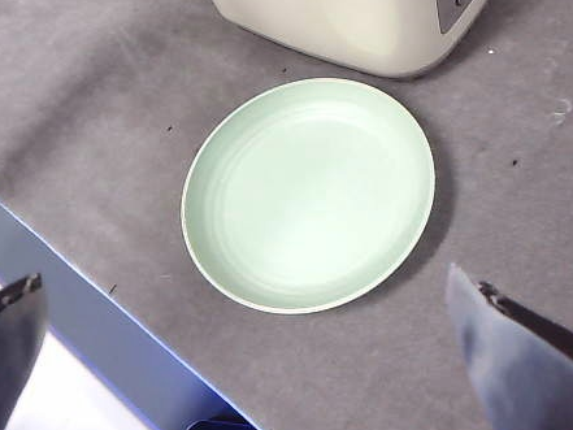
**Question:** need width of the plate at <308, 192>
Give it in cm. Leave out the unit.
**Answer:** 19.6

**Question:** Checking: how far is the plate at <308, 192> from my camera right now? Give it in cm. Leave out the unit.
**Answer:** 46.1

